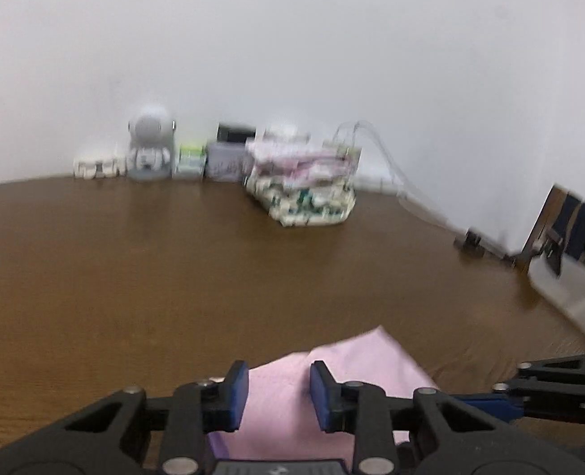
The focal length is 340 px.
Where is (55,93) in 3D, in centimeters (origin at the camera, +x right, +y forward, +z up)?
(-43.6, 47.1, 29.6)

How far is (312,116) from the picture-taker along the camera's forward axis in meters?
0.683

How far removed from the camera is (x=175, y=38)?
0.520 meters

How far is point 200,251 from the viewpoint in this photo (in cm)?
33.7

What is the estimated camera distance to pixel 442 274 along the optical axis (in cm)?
40.1

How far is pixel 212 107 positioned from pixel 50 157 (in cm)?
33.8

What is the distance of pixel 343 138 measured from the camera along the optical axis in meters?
0.720

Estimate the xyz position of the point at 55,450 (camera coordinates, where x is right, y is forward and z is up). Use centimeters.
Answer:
(-5.1, 4.7, -4.3)

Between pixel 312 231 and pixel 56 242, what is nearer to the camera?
pixel 56 242

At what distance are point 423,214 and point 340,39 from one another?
1.355 ft

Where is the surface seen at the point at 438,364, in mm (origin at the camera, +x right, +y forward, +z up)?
(121, 239, -99)

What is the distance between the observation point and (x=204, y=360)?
8.00 inches

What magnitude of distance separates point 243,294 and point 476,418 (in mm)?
234

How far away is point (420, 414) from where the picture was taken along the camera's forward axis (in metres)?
0.075

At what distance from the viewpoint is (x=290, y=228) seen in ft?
1.422

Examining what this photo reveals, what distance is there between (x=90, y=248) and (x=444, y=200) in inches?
35.28

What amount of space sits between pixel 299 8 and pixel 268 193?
43.4 cm

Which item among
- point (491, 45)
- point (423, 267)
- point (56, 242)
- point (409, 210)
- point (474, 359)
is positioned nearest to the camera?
point (474, 359)

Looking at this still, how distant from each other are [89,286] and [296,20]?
616 millimetres

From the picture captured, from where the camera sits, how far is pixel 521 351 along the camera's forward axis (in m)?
0.273

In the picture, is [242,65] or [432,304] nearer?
[432,304]

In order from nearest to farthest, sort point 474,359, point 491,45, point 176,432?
point 176,432
point 474,359
point 491,45

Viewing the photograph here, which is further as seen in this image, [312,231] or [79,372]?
[312,231]
